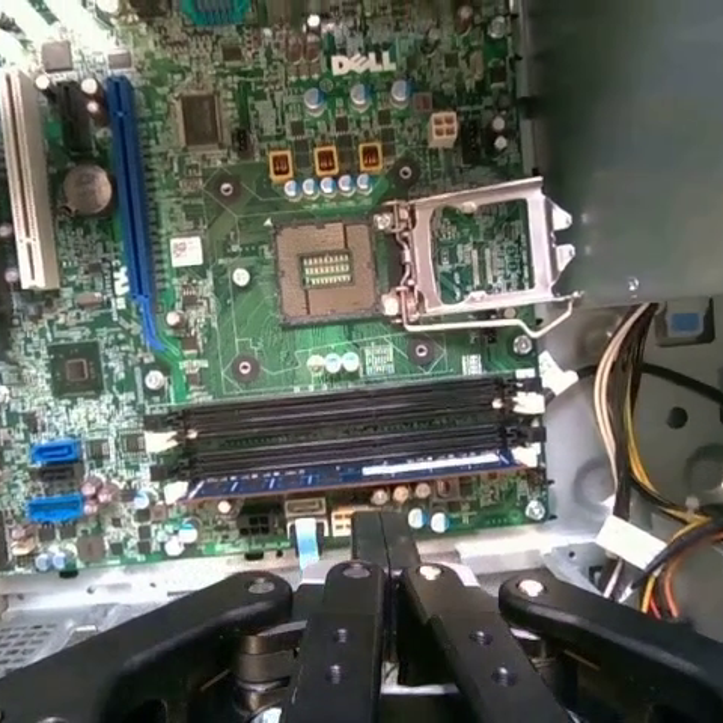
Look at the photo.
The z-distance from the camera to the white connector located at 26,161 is 9.2 inches.
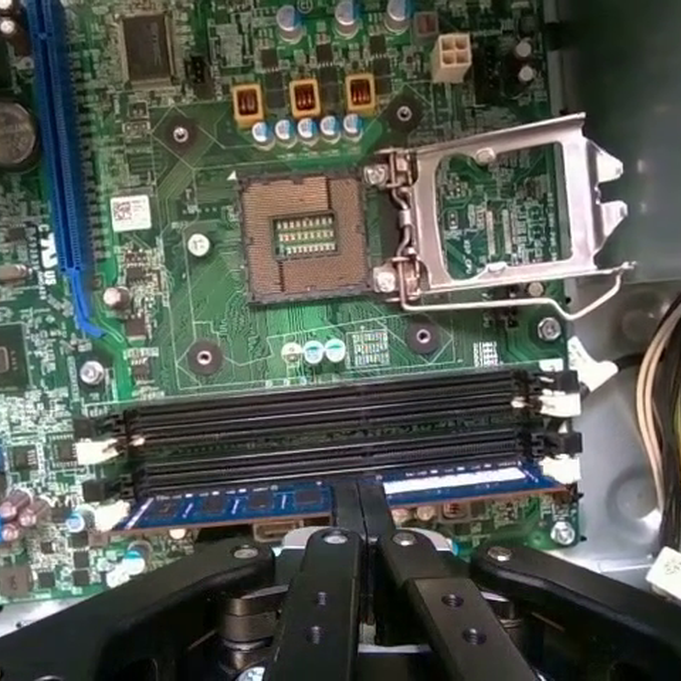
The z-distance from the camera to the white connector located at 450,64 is 6.8 inches.
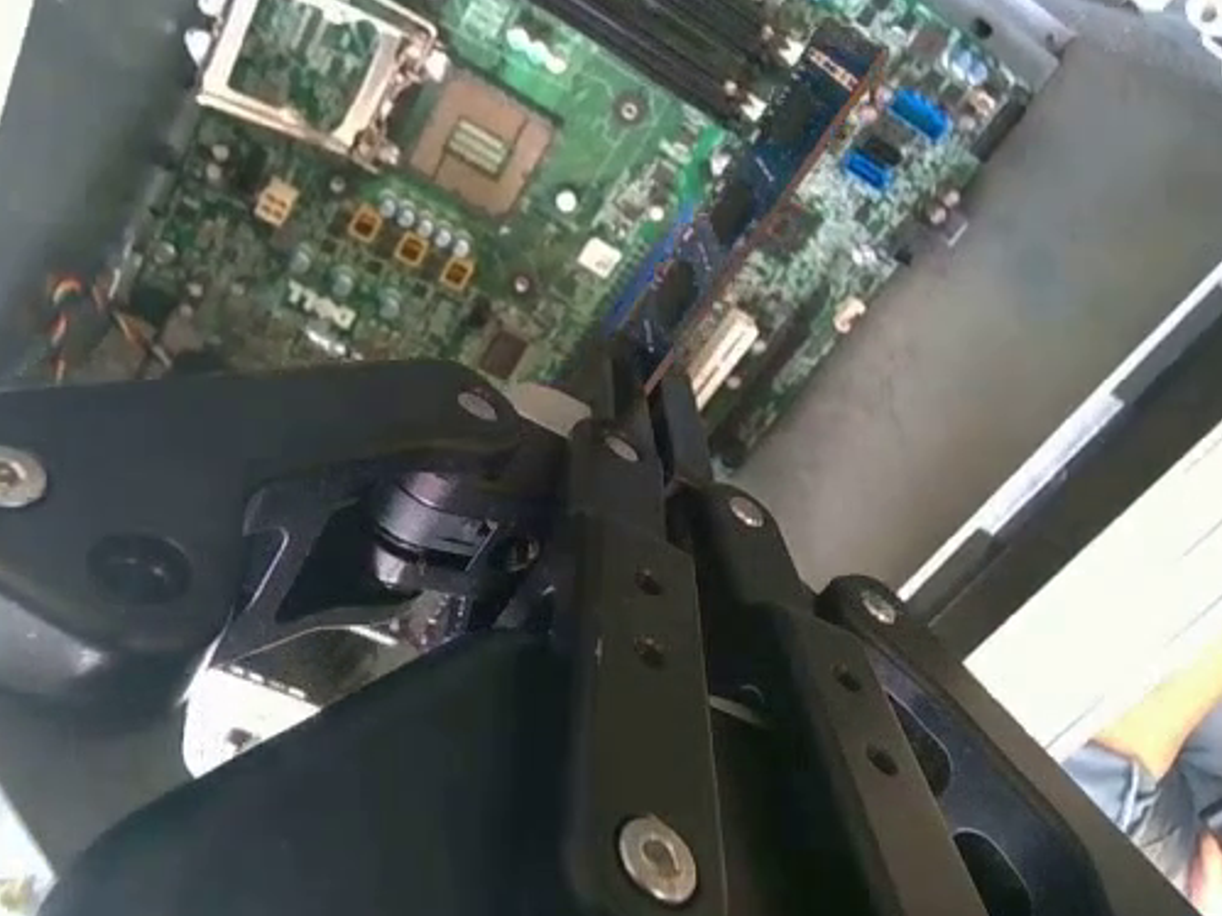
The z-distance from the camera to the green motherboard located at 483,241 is 14.0 inches.
